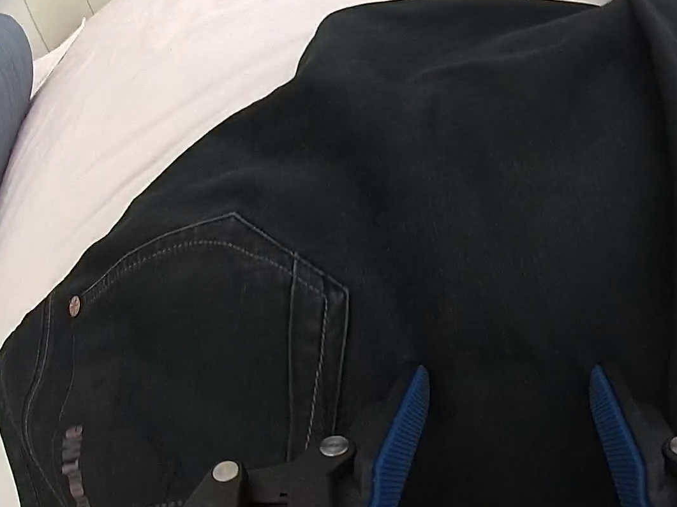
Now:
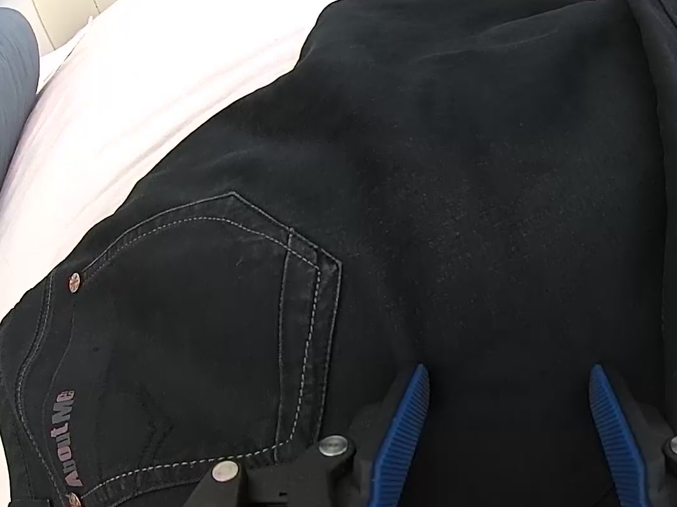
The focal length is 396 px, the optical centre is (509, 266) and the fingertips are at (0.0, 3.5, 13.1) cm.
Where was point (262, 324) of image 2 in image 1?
[270, 354]
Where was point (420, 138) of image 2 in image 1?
[425, 158]
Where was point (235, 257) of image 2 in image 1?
[239, 284]
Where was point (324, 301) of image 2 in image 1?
[333, 332]
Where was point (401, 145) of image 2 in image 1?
[404, 165]
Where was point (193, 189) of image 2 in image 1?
[191, 210]
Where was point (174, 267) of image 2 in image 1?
[172, 291]
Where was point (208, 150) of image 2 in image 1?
[205, 168]
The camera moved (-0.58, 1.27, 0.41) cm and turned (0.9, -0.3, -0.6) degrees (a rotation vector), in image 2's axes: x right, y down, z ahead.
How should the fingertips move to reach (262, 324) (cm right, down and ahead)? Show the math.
Match in image 1: (270, 354)
Lens distortion: too large to triangulate
Depth by eye: about 13.7 cm
Right of the camera: about -10.0 cm
Down from the camera: about 2.4 cm
Offset = (right, down, depth) - fingertips = (-10.0, 2.4, 13.7) - (0.0, 3.5, 13.1) = (-10.0, -1.1, 0.6) cm
Between the fingers? no
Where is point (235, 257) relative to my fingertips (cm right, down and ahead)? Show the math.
Match in image 1: (239, 284)
Lens distortion: too large to triangulate
Depth by eye: about 14.6 cm
Right of the camera: about -12.2 cm
Down from the camera: about -0.4 cm
Offset = (right, down, depth) - fingertips = (-12.2, -0.4, 14.6) - (0.0, 3.5, 13.1) = (-12.2, -3.9, 1.5) cm
Between the fingers? no
